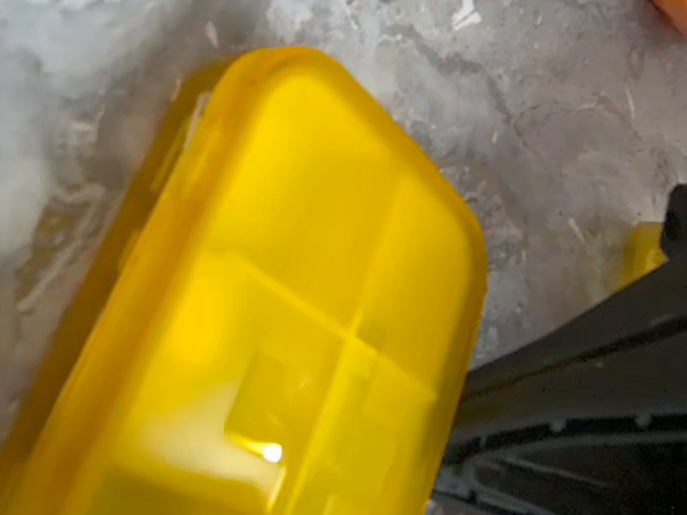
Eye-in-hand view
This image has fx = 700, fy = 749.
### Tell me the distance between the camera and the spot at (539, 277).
around 205 millimeters

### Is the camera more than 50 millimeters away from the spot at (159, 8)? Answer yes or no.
yes

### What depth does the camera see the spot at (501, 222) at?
around 186 millimeters

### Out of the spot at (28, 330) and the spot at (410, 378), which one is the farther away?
the spot at (410, 378)

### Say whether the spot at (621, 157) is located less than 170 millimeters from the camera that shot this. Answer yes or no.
no

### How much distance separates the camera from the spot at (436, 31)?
around 158 millimeters

